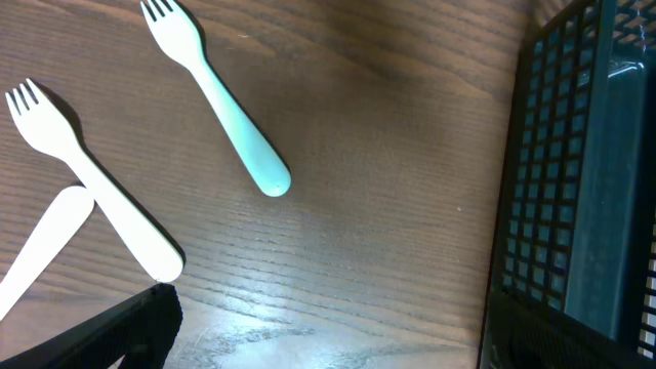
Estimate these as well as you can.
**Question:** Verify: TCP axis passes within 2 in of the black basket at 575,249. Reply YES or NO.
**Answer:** NO

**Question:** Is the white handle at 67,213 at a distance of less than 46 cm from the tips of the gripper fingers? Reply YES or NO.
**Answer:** YES

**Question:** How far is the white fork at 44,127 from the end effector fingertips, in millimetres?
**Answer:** 225

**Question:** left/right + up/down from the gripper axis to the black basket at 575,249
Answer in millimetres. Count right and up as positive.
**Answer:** [120, -27]

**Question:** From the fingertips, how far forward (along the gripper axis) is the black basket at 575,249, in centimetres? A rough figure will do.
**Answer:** 6

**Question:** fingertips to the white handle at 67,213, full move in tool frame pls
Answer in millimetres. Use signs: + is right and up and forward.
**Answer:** [-170, -38, 112]

